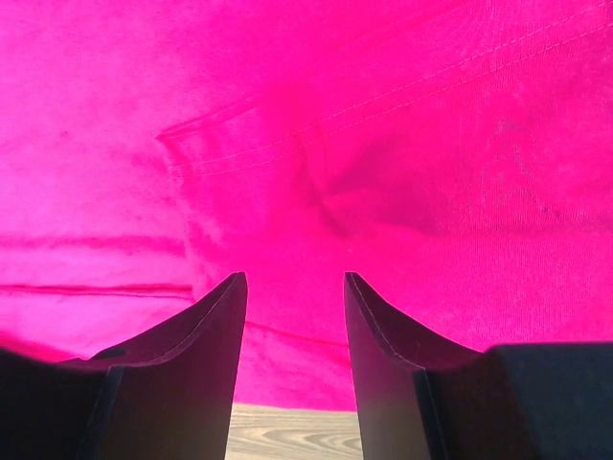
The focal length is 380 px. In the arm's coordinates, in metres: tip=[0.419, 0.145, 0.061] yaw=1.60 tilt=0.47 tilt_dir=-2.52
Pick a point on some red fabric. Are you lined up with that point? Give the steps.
Red fabric: pixel (418, 146)
Spot straight below the gripper: (321, 229)
Offset right in the picture ≈ 0.041 m
Offset up in the picture ≈ 0.046 m
Picture right, in the arm's axes = (cos(yaw), sin(yaw)) = (cos(1.60), sin(1.60)) = (-0.029, 1.000)
Picture up, in the arm's axes = (-sin(yaw), cos(yaw)) = (-1.000, -0.029)
Move = offset right × picture right + offset up × picture up = 0.041 × (-0.029, 1.000) + 0.046 × (-1.000, -0.029) = (-0.047, 0.040) m
New position = tip + move = (0.419, 0.145) + (-0.047, 0.040) = (0.372, 0.185) m
Distance to move = √((-0.047)² + 0.040²) = 0.062 m
Lined up (within 0.02 m)? 0.062 ≥ 0.02, so no
